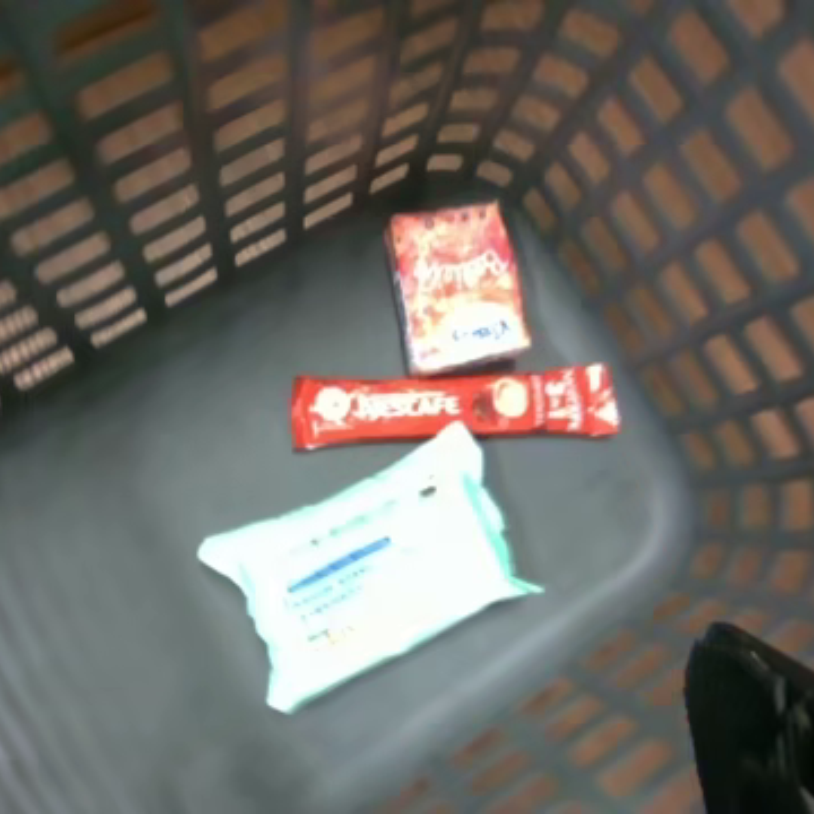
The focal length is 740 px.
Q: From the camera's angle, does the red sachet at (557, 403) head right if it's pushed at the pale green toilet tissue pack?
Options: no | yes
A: no
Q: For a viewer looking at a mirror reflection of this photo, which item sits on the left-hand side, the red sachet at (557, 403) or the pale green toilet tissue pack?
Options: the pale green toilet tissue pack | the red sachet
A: the red sachet
